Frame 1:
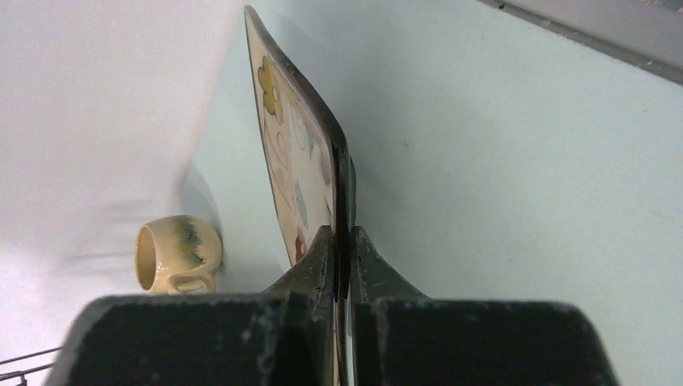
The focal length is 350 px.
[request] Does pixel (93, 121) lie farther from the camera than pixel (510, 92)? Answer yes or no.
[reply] Yes
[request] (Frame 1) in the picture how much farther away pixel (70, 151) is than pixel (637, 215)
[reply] 28 centimetres
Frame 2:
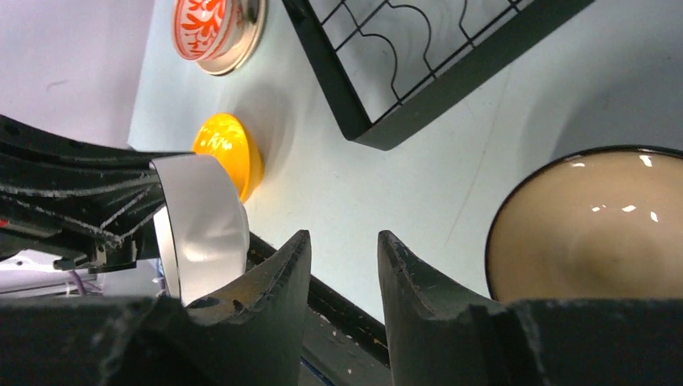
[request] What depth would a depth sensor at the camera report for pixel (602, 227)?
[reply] 22 centimetres
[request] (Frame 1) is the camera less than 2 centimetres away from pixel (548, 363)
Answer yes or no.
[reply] No
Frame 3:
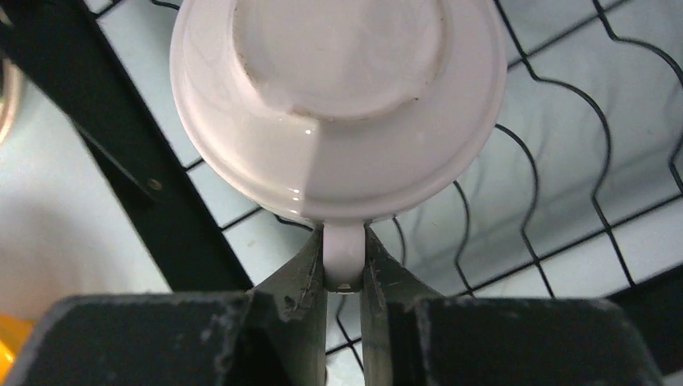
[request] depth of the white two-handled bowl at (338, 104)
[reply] 9 centimetres
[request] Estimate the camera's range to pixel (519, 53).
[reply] 16 centimetres
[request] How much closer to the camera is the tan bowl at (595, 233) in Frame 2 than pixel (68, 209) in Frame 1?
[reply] 28 centimetres
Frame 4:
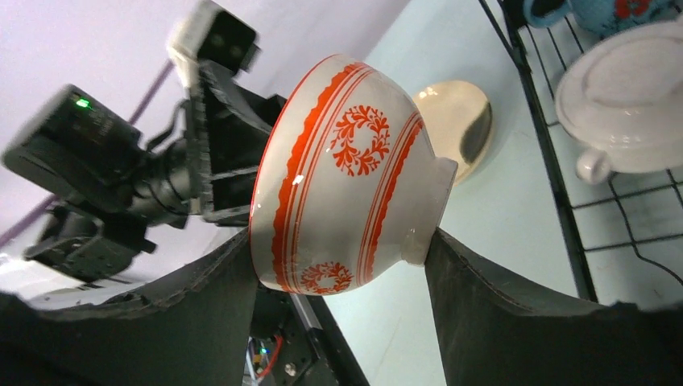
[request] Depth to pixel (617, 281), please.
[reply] 26 centimetres
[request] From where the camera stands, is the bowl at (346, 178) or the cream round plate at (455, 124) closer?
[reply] The bowl
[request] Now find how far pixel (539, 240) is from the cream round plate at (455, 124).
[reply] 17 centimetres
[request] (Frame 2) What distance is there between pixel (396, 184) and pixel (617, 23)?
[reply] 19 centimetres
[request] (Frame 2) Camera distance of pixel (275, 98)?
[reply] 43 centimetres
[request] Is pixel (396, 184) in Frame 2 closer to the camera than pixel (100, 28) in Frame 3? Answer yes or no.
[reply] No
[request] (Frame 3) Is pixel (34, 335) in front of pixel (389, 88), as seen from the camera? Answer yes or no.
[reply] Yes
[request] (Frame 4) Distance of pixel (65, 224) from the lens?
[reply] 28 centimetres
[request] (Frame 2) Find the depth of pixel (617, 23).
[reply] 23 centimetres
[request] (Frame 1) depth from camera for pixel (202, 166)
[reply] 53 centimetres
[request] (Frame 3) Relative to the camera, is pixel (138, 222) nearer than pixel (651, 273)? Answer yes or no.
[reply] Yes
